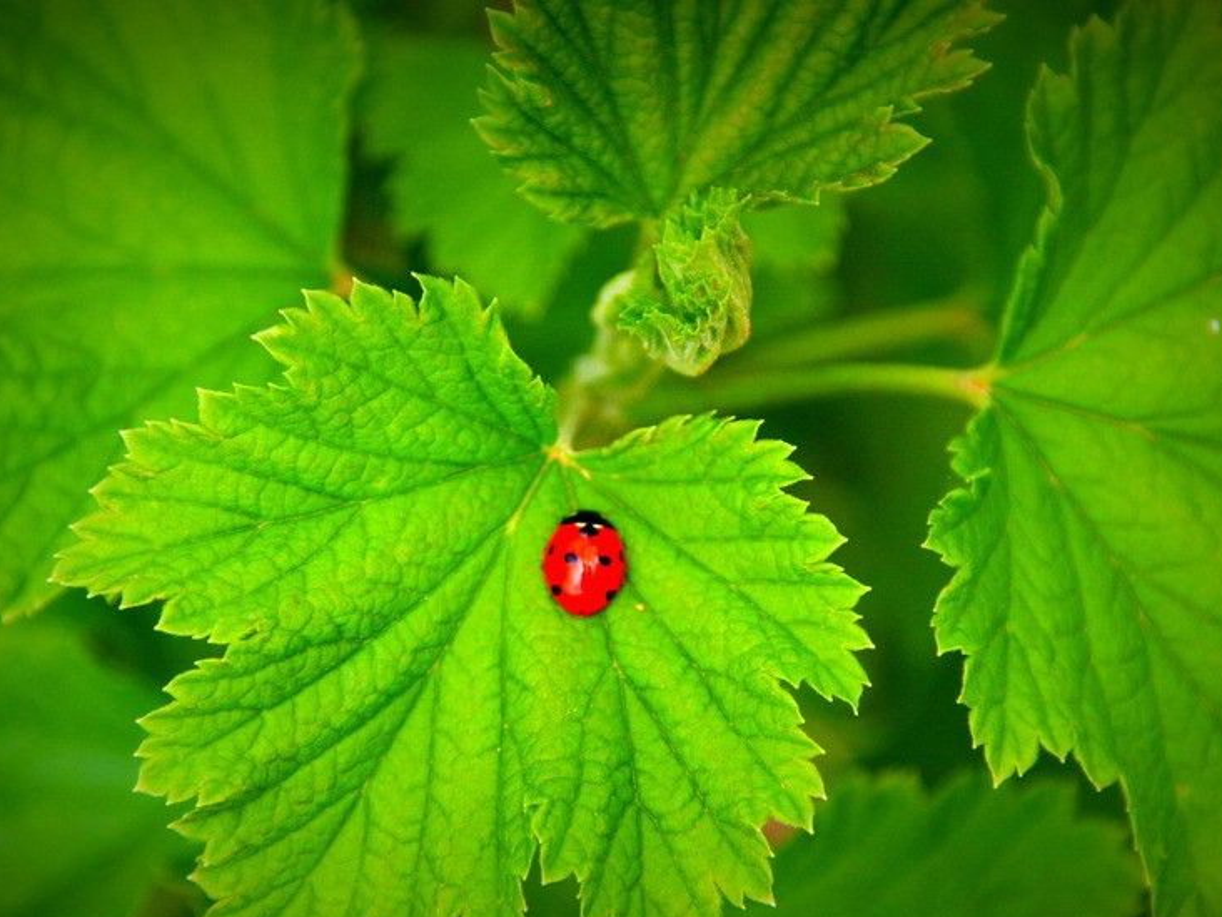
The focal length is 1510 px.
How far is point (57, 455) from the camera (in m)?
0.113
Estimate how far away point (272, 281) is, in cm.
12.5
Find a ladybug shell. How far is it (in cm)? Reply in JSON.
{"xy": [585, 563], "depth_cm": 10.1}
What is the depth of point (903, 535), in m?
0.176
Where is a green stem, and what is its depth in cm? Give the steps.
Pixel: (820, 385)
Edges: (646, 398), (990, 378)
Size in pixels = √((990 - 646)² + (398 - 378)²) = 345 px
True size ≈ 2.8 cm
Depth = focal length · true size / size in pixels = 1510 · 2.8 / 345 = 12.3 cm
